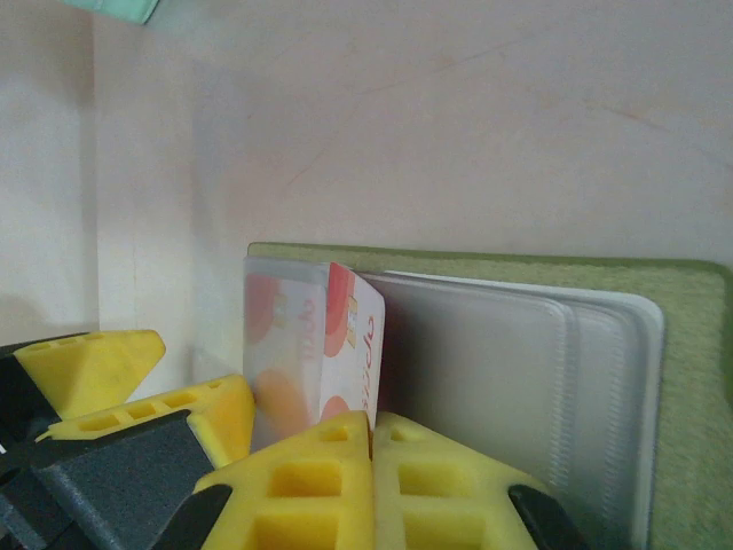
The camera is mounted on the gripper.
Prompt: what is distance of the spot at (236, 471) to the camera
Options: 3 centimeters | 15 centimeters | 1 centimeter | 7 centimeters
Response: 7 centimeters

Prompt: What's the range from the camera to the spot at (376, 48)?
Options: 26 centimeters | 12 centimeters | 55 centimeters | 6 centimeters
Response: 12 centimeters

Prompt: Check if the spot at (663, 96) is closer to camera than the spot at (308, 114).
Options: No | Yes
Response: Yes

